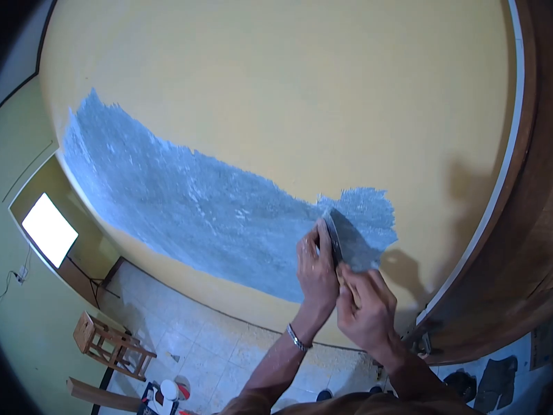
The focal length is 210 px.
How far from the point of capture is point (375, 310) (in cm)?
21.9

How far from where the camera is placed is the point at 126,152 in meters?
0.55

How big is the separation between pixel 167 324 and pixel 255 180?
7.399 feet

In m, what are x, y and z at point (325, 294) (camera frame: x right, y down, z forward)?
(0.077, 0.139, 0.312)

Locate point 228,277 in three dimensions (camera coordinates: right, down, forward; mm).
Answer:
(-211, 296, 863)

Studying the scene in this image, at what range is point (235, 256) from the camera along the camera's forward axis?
69.0 cm

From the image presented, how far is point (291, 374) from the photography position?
313 mm

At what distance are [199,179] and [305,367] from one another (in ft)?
4.73

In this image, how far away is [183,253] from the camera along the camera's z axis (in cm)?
89.3

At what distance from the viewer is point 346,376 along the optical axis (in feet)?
3.57

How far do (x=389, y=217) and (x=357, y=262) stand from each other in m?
0.16

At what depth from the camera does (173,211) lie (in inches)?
25.76

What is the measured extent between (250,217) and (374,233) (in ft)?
0.92

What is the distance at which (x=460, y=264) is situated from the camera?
0.786ft

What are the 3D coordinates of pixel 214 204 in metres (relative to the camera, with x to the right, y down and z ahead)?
(-0.156, -0.009, 0.523)

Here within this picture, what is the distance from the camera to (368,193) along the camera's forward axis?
328 millimetres

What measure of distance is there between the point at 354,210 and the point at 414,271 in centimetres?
23.9

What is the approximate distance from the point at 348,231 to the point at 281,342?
252 millimetres
